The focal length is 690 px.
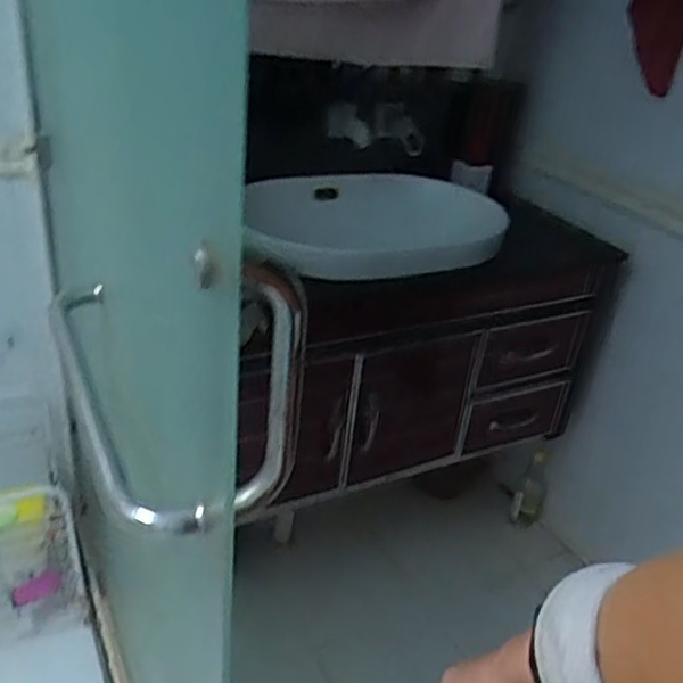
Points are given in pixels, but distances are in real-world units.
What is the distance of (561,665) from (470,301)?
93.2 cm

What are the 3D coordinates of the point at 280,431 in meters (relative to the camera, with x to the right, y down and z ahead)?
(-0.047, 0.070, 0.538)

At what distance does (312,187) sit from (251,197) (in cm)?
14.0

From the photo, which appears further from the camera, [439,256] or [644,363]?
[644,363]

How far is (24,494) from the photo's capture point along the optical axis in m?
1.309

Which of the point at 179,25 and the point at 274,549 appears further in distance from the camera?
the point at 274,549

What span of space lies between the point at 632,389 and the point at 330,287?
83.6cm

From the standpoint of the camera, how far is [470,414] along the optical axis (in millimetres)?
1480

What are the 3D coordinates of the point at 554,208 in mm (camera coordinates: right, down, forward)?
(504, -313, 1640)

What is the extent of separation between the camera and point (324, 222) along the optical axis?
5.150 feet

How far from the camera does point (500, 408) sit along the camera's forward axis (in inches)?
59.04

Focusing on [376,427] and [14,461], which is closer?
[376,427]

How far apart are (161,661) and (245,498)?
35.07 inches

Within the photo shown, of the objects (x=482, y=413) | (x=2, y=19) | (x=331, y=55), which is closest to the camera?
(x=2, y=19)

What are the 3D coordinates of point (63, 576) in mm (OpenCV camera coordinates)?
(-589, 498, 1470)

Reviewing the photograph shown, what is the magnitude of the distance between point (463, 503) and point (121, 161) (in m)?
1.333

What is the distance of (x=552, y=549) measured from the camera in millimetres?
1819

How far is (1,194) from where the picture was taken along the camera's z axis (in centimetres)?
129.7

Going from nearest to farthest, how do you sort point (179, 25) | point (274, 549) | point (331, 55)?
point (179, 25) → point (331, 55) → point (274, 549)

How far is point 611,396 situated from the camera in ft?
5.297

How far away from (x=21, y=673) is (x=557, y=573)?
127.7 centimetres

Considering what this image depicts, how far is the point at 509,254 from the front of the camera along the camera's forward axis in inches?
55.00

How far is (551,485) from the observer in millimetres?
1722
